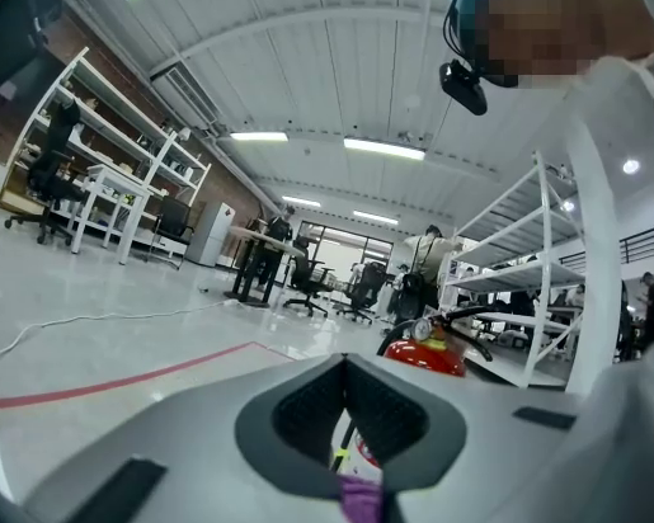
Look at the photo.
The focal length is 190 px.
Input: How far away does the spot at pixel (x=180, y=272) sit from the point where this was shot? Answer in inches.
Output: 90.8 inches
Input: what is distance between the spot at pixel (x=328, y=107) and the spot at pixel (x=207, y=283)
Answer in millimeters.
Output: 2921 millimeters
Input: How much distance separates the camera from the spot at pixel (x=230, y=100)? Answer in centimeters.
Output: 249.9 centimeters
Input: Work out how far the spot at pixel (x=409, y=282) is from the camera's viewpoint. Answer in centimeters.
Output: 195.0 centimeters
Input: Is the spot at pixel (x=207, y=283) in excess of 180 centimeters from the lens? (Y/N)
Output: Y
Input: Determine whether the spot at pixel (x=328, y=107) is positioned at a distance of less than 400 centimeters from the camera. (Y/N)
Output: Y
